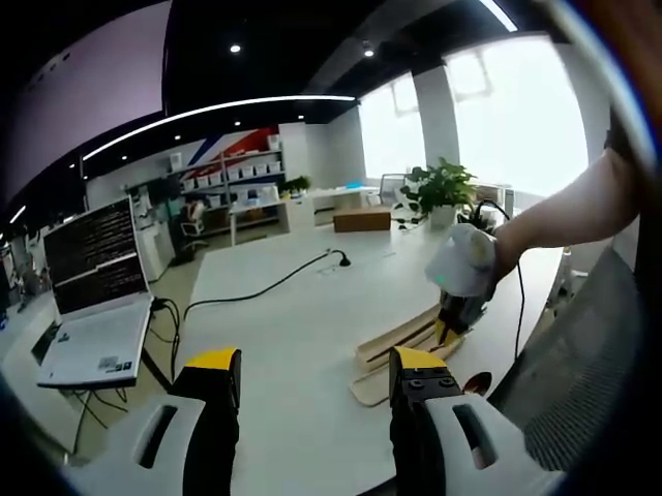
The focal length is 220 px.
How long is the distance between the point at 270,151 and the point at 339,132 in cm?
197.6

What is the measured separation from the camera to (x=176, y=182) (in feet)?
12.038

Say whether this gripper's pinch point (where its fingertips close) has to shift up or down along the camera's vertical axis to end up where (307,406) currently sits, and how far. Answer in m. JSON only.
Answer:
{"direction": "down", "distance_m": 0.189}

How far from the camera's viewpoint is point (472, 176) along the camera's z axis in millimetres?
910

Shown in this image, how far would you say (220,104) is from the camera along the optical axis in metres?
3.699

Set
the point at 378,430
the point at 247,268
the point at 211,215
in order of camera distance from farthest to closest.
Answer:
the point at 211,215
the point at 247,268
the point at 378,430

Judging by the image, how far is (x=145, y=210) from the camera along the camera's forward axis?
346.7 centimetres

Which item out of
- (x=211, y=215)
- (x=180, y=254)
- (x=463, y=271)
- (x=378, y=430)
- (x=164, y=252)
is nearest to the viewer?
(x=463, y=271)

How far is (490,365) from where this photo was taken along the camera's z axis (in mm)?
263

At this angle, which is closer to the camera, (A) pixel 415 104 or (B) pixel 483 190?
(B) pixel 483 190

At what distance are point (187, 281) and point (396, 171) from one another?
4154mm

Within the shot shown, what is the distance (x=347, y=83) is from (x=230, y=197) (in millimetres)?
4054

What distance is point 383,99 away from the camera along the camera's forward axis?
3.624 meters

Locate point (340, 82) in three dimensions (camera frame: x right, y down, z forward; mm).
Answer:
(352, -3604, 3651)

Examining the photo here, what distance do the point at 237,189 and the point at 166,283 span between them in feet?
10.939

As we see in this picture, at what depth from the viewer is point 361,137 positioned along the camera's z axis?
4655 millimetres

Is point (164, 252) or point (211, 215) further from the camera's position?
point (211, 215)

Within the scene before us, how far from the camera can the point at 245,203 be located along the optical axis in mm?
3554

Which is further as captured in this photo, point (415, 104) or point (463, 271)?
point (415, 104)

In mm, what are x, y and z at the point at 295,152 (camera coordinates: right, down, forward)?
(-826, -2793, 5751)

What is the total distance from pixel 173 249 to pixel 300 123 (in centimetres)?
477.0

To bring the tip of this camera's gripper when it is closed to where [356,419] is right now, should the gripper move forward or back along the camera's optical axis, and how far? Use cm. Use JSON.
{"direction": "forward", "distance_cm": 11.9}

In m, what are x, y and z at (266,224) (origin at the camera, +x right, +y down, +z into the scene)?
(-1.425, -0.638, 5.232)

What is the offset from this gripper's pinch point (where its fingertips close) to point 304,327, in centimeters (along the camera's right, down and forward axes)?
(-4.2, 12.1, 34.5)

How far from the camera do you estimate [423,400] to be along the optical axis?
2.39 inches

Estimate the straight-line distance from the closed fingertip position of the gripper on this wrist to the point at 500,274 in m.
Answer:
0.232

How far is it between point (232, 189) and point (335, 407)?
592.1 cm
